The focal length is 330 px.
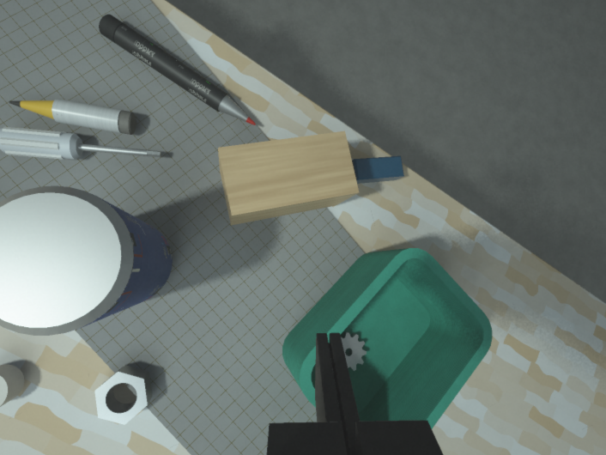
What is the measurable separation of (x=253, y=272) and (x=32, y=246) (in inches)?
6.33

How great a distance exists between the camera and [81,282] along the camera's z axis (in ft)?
0.472

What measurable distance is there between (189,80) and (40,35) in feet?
0.400

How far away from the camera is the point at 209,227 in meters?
0.277

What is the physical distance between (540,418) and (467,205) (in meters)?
1.064

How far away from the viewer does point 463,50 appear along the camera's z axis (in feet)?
4.460

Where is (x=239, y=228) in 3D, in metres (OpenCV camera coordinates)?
(-0.055, 0.001, 0.282)

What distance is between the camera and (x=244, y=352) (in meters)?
0.272

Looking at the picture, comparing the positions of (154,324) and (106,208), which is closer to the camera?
(106,208)

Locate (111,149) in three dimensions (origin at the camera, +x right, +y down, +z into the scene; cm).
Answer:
(-14.8, -6.0, 25.5)

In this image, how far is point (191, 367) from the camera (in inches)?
10.29

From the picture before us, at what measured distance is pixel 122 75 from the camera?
0.903 ft

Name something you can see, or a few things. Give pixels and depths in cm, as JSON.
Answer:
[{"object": "block", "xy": [286, 176], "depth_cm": 23.9}, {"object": "gear", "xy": [354, 349], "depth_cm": 28.2}, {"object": "cap", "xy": [6, 384], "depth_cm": 22.0}, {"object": "bin", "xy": [397, 335], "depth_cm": 30.0}, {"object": "can", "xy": [70, 260], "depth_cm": 14.4}, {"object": "nut", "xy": [117, 408], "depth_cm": 23.8}]

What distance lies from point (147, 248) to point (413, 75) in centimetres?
136.3

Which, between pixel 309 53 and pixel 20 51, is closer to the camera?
pixel 20 51

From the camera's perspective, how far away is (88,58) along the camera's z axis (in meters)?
0.271

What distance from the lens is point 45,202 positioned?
0.144 metres

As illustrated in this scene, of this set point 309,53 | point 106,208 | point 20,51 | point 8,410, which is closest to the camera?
point 106,208
